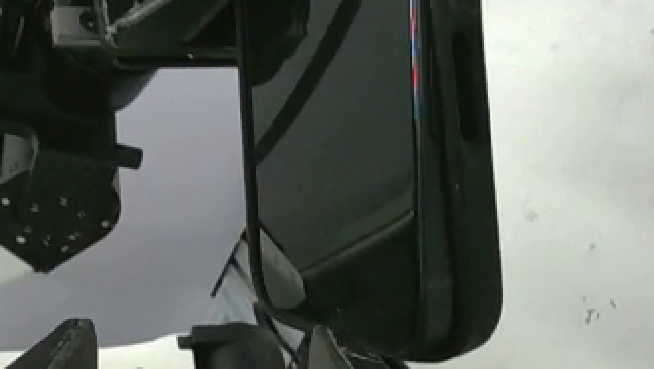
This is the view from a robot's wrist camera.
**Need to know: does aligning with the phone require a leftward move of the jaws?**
No.

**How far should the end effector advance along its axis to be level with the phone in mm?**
The phone is 34 mm ahead.

